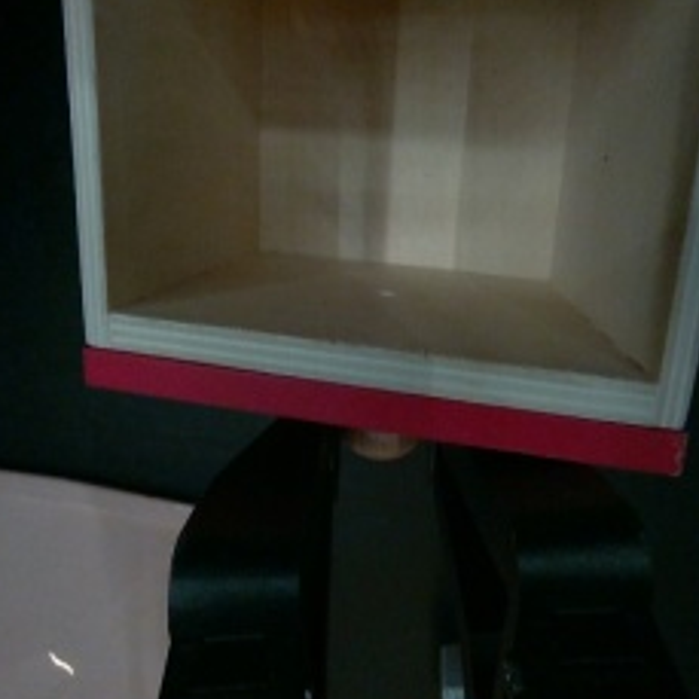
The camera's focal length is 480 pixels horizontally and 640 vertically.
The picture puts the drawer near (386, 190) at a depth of 14.7 centimeters.
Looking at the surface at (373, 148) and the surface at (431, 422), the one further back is the surface at (373, 148).
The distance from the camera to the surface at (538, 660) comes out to 7.0 centimeters.
